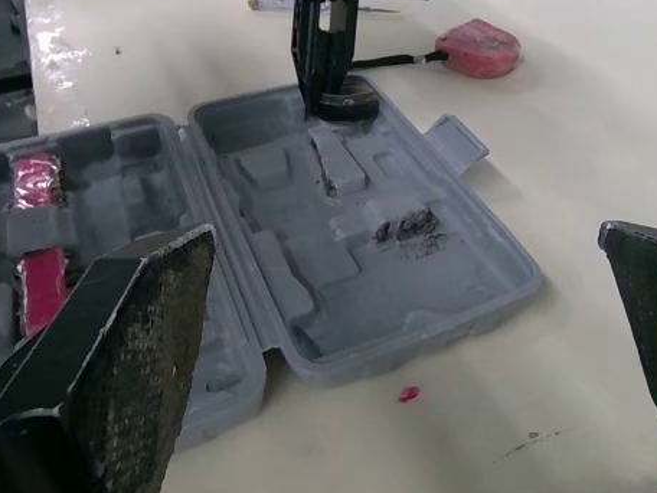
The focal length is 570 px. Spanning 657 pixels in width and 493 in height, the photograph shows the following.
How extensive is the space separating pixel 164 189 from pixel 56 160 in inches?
2.44

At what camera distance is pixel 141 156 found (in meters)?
0.325

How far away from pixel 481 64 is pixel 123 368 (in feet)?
1.195

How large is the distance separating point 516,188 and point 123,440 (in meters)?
0.276

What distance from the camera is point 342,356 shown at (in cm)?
22.7

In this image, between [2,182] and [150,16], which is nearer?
[2,182]

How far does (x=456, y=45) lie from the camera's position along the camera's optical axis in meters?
0.386

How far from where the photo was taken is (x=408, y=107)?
36.0cm

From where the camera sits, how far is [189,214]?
28.6 cm

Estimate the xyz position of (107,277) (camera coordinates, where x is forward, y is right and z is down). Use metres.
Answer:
(0.073, -0.028, 0.004)

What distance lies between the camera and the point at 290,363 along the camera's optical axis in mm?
227

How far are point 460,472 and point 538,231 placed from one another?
130mm

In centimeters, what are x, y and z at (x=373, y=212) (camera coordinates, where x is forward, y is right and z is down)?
(28.3, 2.3, -1.7)

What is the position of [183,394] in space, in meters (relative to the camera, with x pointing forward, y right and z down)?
(0.088, -0.022, 0.022)

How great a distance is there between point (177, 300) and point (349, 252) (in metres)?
0.191

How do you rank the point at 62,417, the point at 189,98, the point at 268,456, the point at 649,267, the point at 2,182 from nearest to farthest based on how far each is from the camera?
the point at 62,417, the point at 649,267, the point at 268,456, the point at 2,182, the point at 189,98

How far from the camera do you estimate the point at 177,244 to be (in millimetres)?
87

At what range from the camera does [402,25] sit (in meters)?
0.440

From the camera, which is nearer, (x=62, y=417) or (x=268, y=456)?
(x=62, y=417)

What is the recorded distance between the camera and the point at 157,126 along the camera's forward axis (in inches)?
12.71

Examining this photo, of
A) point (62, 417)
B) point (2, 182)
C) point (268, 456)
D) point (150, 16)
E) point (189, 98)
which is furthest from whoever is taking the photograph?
point (150, 16)

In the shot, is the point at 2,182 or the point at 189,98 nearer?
the point at 2,182

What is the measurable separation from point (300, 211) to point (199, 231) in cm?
19.5
